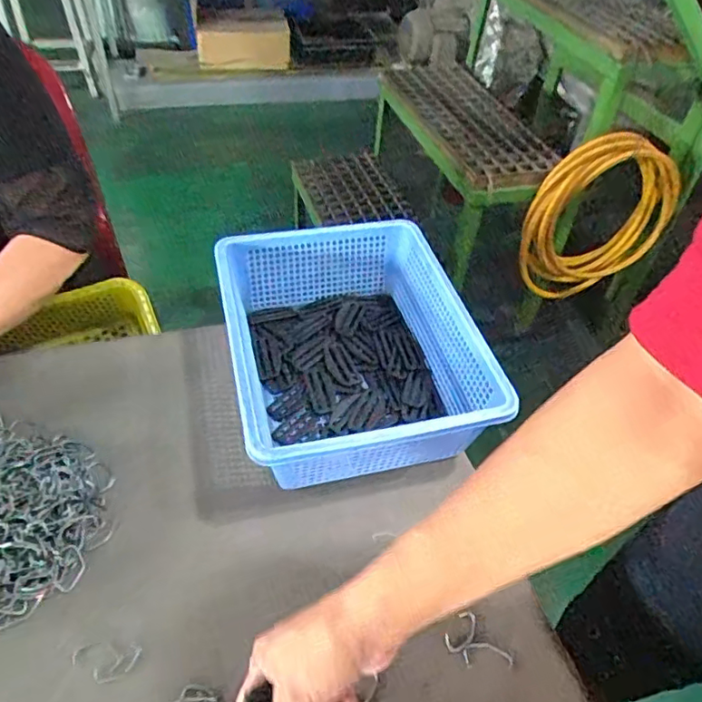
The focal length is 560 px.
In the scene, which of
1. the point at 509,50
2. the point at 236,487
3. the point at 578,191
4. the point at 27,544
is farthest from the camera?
the point at 509,50

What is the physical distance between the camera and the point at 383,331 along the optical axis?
0.676m

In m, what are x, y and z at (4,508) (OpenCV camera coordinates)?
(-0.294, 0.134, 0.479)

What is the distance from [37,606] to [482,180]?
1.141m

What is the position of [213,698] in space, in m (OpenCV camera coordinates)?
(-0.101, 0.255, 0.412)

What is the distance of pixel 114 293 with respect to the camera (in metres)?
0.747

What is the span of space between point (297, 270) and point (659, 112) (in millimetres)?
1147

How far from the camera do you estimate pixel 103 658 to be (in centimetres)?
42.7

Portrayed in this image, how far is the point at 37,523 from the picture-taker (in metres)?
0.475

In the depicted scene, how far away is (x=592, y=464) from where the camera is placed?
0.290 metres

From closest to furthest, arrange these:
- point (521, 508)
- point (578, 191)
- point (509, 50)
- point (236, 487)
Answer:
point (521, 508) → point (236, 487) → point (578, 191) → point (509, 50)

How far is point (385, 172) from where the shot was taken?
1727 millimetres

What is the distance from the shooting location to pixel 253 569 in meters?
0.481

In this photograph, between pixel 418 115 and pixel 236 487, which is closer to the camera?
pixel 236 487

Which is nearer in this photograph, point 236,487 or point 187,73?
point 236,487

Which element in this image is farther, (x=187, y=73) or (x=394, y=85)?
(x=187, y=73)

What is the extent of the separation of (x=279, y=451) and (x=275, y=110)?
2420mm

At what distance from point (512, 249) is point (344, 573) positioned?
3.855 feet

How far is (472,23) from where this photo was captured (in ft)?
7.355

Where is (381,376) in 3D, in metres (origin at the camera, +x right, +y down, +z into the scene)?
(0.034, 0.029, 0.630)

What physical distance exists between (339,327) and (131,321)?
13.31 inches

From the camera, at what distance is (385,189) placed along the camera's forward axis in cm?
176.2

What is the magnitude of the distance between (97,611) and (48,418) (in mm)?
222
